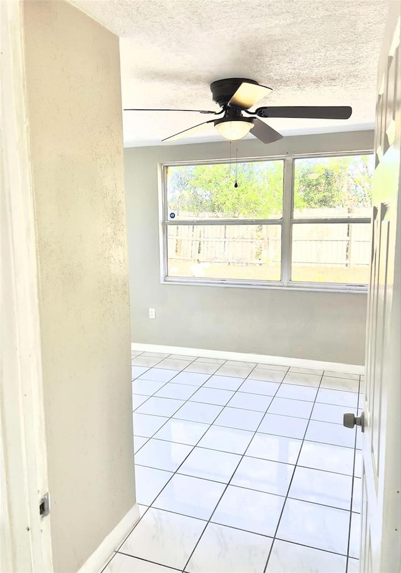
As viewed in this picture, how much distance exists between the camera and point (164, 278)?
473cm

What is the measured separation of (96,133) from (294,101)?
5.90ft

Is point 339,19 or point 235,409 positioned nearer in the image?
point 339,19

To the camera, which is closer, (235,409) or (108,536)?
(108,536)

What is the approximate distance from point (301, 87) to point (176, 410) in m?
2.54

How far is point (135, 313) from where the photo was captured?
16.0 ft

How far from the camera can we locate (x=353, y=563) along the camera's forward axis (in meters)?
1.79

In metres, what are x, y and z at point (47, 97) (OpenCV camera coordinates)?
(-0.52, -0.65, 1.38)

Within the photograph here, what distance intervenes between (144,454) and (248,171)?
296 centimetres

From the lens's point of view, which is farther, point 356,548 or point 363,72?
point 363,72

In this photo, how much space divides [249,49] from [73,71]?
0.92 metres

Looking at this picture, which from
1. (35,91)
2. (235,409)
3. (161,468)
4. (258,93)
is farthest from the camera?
(235,409)

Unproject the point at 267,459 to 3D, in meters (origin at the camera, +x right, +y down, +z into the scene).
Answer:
(0.43, 1.11, 2.60)

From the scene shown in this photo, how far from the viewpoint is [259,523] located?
2051mm

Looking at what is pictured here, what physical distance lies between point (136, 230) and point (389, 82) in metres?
4.04

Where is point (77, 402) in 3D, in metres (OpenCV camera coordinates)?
(-0.49, 0.46, 1.61)

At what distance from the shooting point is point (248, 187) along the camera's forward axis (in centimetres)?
432

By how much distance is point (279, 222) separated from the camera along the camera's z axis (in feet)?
13.9

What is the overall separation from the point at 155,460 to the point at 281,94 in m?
2.57

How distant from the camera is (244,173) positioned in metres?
4.30

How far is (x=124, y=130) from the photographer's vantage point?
3.81 m

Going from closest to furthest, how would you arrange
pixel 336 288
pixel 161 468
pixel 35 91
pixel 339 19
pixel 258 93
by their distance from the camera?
pixel 35 91, pixel 339 19, pixel 258 93, pixel 161 468, pixel 336 288

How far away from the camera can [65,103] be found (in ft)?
4.81
